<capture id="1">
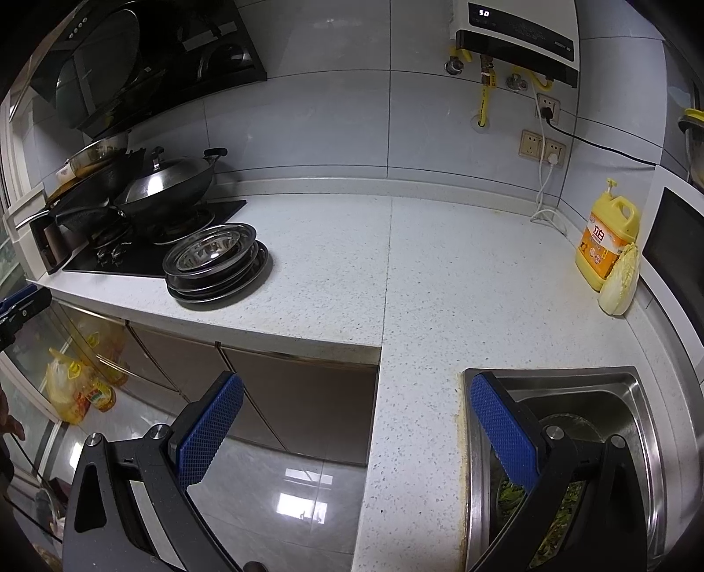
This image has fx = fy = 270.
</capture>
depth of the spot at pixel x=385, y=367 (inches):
12.9
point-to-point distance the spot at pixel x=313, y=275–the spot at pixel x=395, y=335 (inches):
7.4
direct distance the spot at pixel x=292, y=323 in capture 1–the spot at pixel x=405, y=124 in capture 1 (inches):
24.6
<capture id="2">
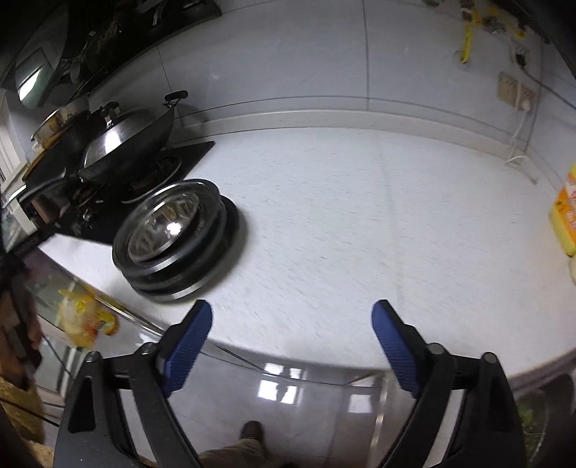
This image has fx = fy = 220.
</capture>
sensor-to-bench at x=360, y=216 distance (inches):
12.8
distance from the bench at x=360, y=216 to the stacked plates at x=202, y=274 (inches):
9.5
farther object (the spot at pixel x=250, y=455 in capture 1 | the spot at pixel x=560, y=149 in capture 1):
spot at pixel x=250, y=455 in capture 1
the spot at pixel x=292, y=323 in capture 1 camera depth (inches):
15.2
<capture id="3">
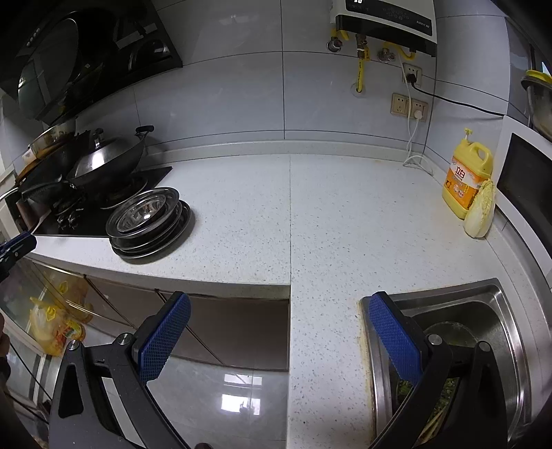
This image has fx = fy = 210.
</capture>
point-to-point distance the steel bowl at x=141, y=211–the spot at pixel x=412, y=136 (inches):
37.5
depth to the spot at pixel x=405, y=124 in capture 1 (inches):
25.0
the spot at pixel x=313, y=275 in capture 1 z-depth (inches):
18.5
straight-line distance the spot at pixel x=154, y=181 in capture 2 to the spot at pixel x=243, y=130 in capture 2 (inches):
12.6
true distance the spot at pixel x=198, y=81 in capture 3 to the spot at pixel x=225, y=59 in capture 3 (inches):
5.0
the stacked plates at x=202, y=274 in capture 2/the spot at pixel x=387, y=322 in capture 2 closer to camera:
spot at pixel x=387, y=322 in capture 2
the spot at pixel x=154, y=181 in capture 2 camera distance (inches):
19.1
